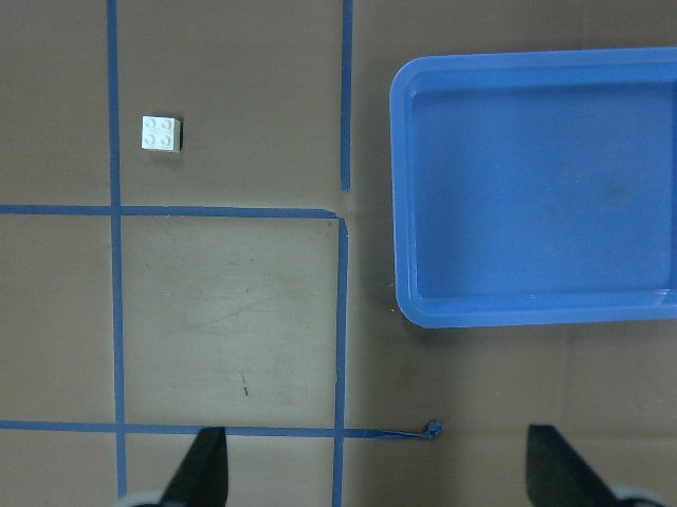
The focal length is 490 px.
**Question:** relative position of the block wrt fingertips in gripper coords
In millimetres, please. No need to be exact. Use a full sentence.
**Answer:** My fingers reach the block once I move 195 mm to the left, 146 mm up and 351 mm forward.

**Question:** Gripper vs the blue tray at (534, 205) in the camera picture: move up or move down to point straight at it? Use a full sentence.
**Answer:** Judging by the wrist camera, the tool tip reaches alignment with the blue tray by moving up.

**Question:** Need to know: does aligning with the blue tray require a leftward move of the jaws? Yes or no?
**Answer:** No.

**Question:** Along the gripper's pointing direction, would the blue tray lie beyond a 900 mm advance? Yes or no?
**Answer:** No.

